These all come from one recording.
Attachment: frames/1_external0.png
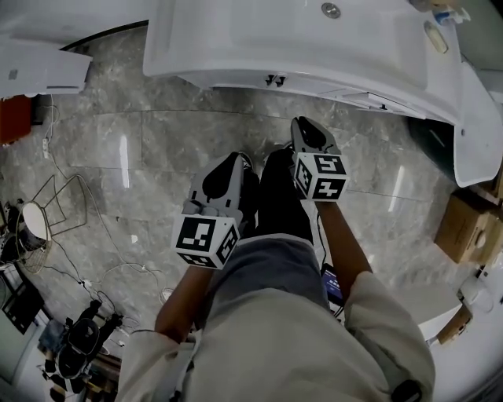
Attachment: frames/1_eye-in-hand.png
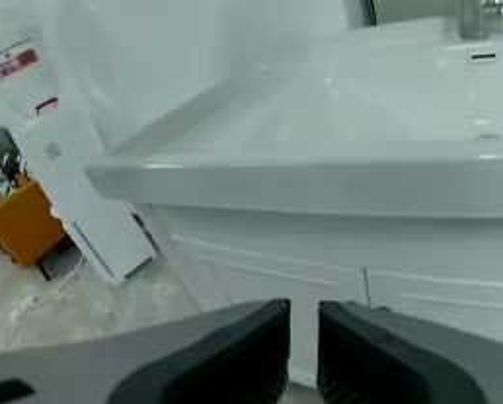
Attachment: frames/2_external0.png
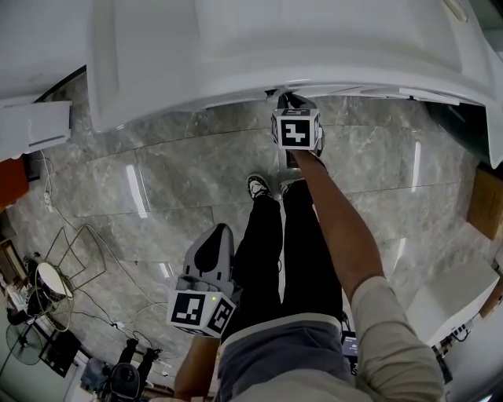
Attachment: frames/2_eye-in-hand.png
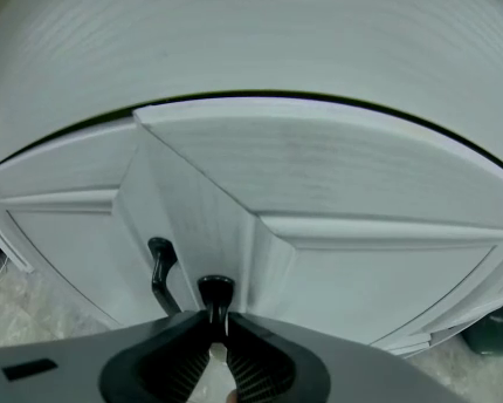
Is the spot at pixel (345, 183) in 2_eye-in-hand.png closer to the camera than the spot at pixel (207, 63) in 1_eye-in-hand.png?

yes

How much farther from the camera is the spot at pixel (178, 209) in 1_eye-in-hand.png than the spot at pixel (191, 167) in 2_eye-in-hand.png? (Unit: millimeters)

296 millimetres

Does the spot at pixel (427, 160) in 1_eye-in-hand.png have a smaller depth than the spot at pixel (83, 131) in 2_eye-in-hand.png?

no

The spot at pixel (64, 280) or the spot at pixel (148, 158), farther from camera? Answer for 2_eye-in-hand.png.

the spot at pixel (64, 280)

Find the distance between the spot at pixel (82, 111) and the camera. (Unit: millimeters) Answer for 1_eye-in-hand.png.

~1272 millimetres

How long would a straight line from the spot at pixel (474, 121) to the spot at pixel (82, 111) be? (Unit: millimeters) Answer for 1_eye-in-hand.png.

~1483 millimetres

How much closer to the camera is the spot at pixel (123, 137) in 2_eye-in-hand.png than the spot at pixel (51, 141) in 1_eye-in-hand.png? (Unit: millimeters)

1083 millimetres

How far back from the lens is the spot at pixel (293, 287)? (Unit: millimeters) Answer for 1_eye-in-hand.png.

~368 millimetres

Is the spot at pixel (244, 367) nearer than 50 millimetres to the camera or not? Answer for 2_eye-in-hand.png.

no

